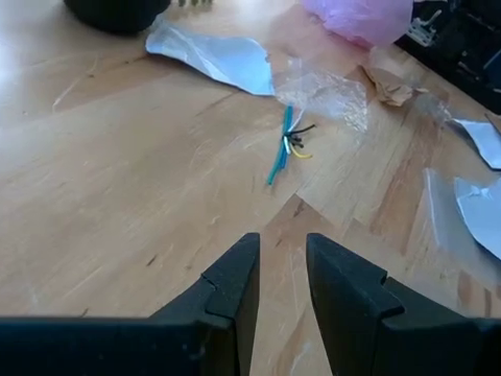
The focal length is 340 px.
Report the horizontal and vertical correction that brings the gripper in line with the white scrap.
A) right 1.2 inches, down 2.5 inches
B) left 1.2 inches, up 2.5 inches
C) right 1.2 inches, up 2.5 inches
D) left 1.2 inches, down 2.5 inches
B
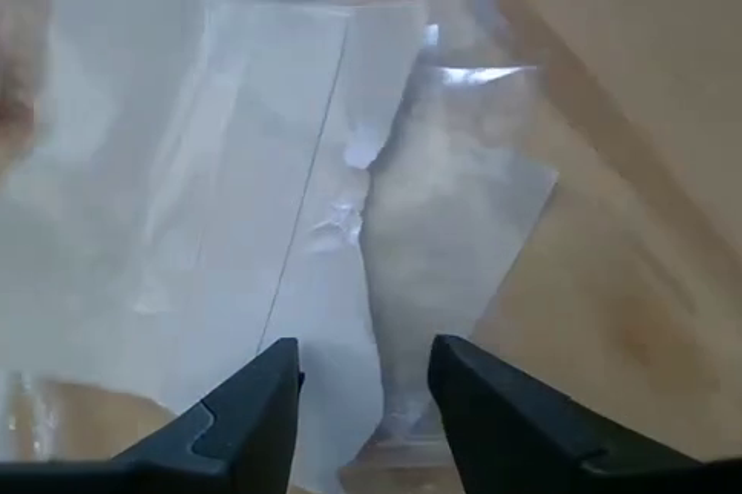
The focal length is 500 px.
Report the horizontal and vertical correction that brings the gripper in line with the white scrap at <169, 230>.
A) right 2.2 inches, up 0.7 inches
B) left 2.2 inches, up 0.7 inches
B
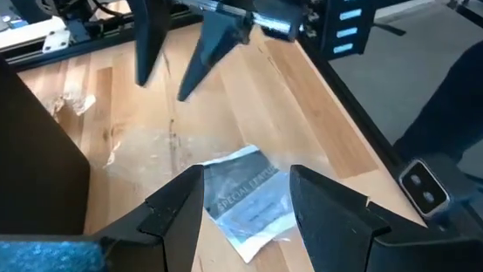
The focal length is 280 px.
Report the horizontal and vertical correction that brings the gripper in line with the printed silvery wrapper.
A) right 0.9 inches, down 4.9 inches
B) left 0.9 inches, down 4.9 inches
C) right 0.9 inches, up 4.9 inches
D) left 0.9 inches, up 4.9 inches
A
